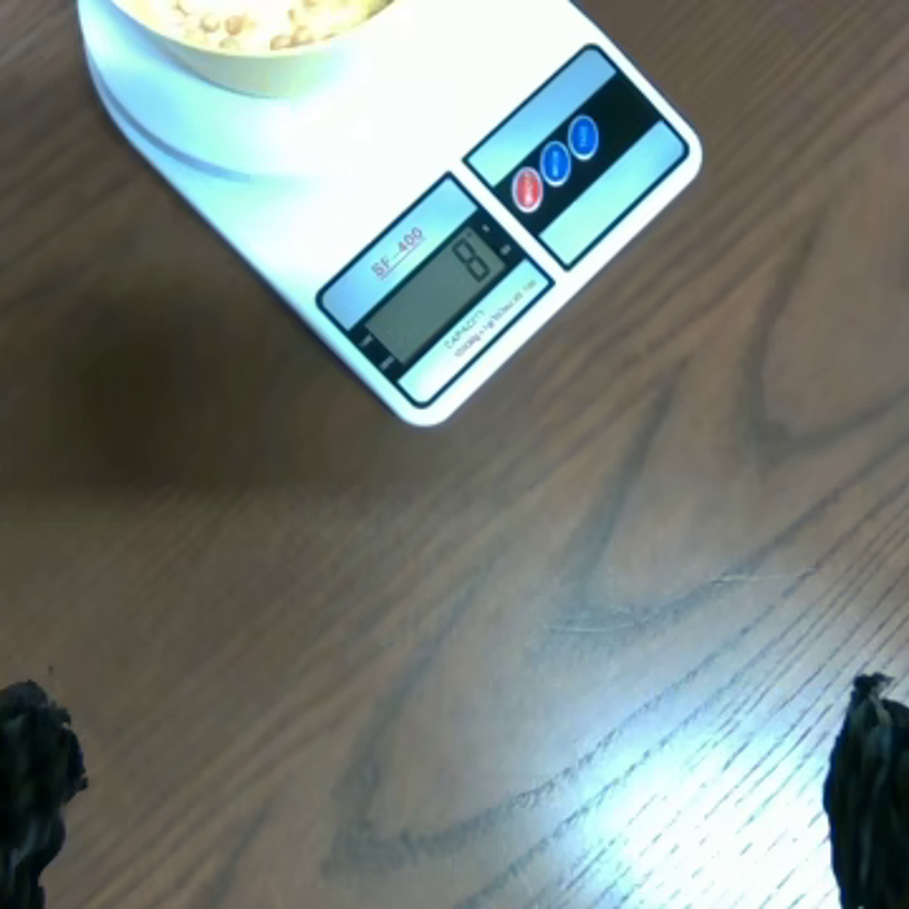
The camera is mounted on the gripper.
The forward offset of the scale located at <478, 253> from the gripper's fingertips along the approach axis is twenty-two centimetres.
